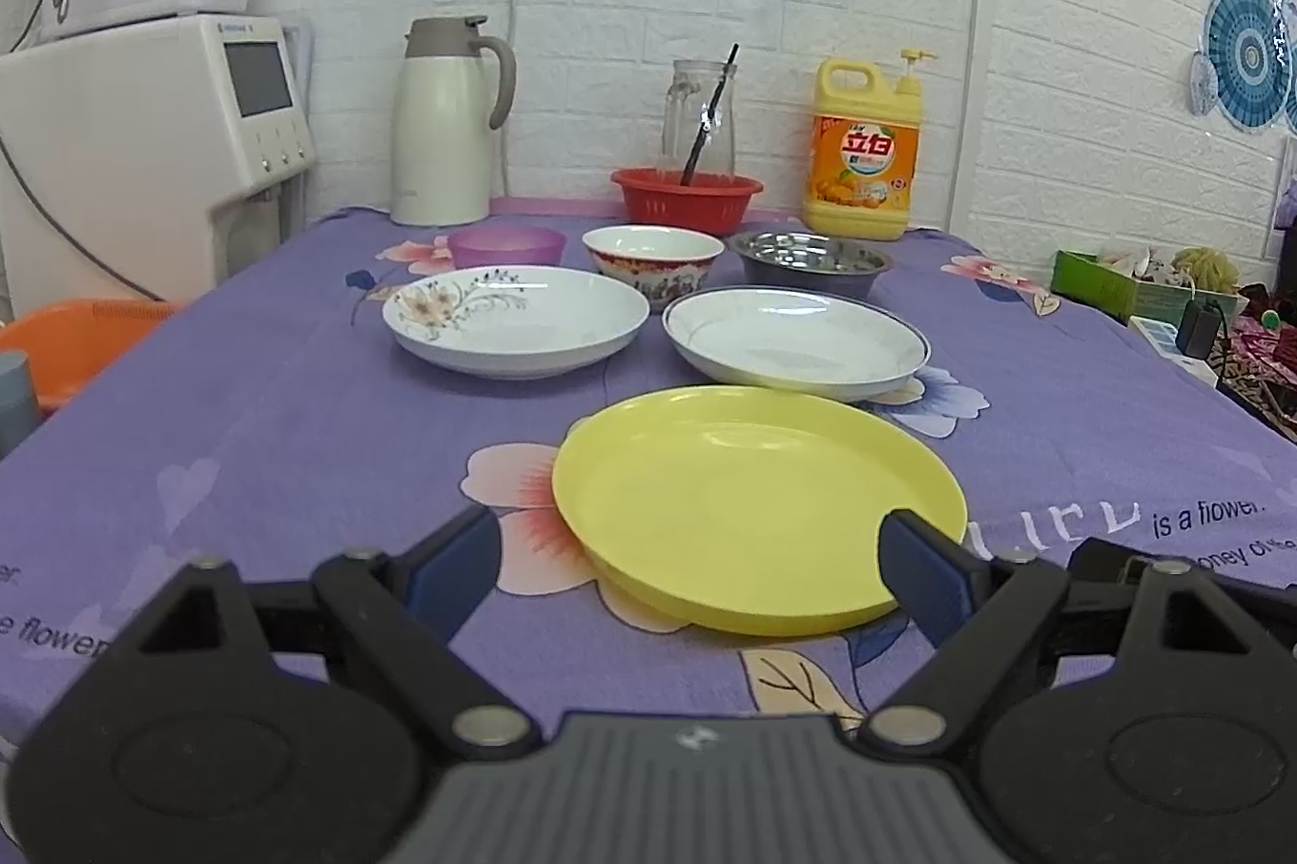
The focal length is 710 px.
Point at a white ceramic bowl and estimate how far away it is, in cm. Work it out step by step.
Position in the image: (477, 320)
Endpoints: (386, 323), (643, 323)
Apparent size = 643 - 386 = 257 px
Physical size ~ 16.7 cm
Distance from the camera = focal length * physical size / apparent size = 710 * 16.7 / 257 = 46.1 cm
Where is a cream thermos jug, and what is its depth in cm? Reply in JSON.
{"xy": [444, 114], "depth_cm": 75.2}
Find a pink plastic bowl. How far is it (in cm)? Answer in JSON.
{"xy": [535, 247], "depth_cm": 55.5}
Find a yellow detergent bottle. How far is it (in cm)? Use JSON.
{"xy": [863, 149], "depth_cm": 86.0}
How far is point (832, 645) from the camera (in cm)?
22.7
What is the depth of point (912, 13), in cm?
91.1
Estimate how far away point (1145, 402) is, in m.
0.45
